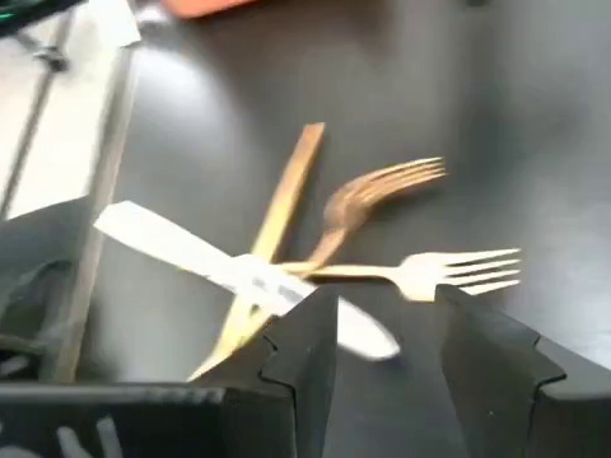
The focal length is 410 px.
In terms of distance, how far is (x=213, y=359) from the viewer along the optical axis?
22.6 cm

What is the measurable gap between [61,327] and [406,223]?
233mm

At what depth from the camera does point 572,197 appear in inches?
7.19

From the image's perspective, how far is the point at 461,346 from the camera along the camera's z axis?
3.27 inches

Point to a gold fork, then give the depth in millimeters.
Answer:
(452,270), 192 millimeters

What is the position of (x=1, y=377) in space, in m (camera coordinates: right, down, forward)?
(-0.181, 0.089, 0.266)

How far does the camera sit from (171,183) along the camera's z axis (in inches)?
11.96

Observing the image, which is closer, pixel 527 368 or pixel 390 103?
pixel 527 368

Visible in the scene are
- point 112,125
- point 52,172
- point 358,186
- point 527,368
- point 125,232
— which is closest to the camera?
point 527,368

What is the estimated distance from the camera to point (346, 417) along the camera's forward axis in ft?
0.614

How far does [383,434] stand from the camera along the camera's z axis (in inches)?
6.99

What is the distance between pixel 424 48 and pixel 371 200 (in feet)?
0.369

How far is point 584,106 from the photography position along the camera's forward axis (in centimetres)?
19.8

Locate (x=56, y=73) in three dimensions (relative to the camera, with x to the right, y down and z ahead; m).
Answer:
(-1.296, -0.819, 2.302)

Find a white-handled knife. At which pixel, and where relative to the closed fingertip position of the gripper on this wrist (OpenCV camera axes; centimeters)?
(227, 272), offset (-6.7, 0.7, 13.9)

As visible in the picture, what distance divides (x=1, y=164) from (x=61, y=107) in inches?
15.53

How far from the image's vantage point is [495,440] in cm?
6.9

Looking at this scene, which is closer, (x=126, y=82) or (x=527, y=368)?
(x=527, y=368)
